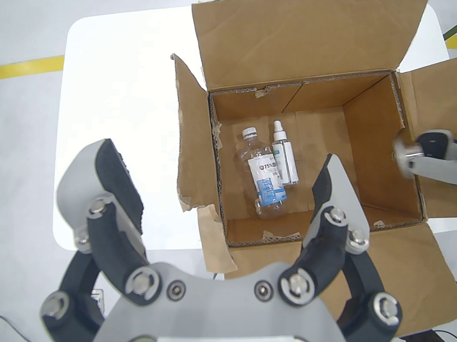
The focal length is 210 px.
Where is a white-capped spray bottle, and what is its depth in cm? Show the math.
Pixel: (282, 148)
Edges: (276, 121), (290, 183)
Size in pixels = sqrt((290 - 276)**2 + (183 - 121)**2) = 64 px
Actual size ~ 13.6 cm
Depth = focal length * actual size / size in pixels = 210 * 13.6 / 64 = 44.6 cm
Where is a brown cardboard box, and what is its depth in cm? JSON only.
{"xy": [313, 61], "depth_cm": 29.4}
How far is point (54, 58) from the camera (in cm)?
117.0
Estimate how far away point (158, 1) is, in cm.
120.9
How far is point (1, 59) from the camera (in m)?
1.186
